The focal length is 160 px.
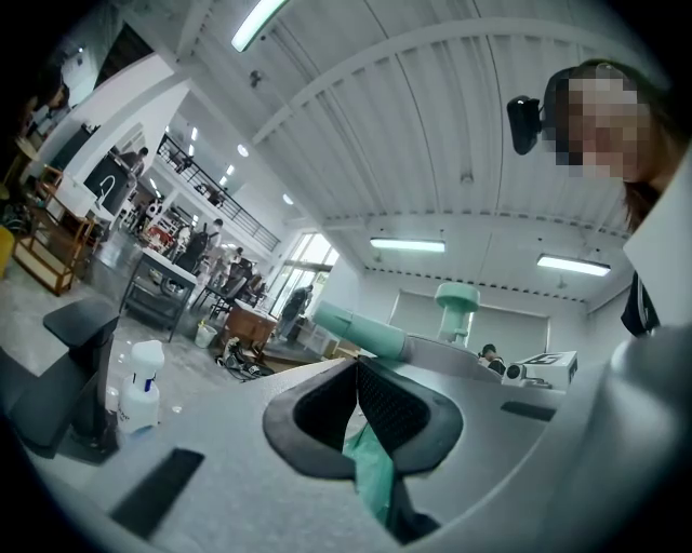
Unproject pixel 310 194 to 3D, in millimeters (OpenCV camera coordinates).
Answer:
(-706, -1441, 2709)

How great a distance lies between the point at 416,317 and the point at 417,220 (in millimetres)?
2213

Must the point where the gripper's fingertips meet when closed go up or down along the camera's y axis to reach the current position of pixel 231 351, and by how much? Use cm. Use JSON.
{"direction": "down", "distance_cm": 86.4}

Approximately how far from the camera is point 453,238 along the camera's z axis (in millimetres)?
2236

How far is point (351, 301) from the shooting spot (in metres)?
4.09

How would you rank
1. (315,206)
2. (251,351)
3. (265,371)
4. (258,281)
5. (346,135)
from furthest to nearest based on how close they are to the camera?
(258,281) → (315,206) → (251,351) → (265,371) → (346,135)

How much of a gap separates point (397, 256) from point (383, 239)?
106.0 cm

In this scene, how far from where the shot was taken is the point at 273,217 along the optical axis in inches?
218.83

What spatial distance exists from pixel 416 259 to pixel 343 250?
1596 millimetres

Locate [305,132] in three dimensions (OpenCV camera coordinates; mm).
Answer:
(-557, -1777, 1606)

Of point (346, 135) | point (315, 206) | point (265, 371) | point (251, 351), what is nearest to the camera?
point (346, 135)

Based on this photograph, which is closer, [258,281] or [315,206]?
[315,206]

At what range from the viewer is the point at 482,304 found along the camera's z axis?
9.202 ft

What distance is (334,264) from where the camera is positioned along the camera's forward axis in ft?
15.70

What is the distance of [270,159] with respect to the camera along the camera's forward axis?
2.00 metres

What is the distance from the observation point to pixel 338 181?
2.21 metres

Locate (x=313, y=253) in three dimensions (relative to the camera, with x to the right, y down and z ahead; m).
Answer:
(-1.216, -0.719, 5.217)

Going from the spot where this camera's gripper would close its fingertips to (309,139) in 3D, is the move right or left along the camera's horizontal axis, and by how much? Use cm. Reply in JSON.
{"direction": "left", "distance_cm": 52.4}

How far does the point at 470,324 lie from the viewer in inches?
112.87

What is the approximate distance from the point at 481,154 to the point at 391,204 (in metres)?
1.31

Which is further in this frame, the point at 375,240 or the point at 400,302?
the point at 400,302

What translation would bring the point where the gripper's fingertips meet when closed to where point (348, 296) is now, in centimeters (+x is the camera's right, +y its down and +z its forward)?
(-5.2, 49.5, 407.1)

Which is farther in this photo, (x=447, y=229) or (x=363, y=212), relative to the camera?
(x=363, y=212)

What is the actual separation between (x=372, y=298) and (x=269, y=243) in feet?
14.15

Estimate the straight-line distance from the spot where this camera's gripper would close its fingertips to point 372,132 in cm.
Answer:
202.6

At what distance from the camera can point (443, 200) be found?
5.802ft

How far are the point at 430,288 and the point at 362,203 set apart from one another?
240.0cm
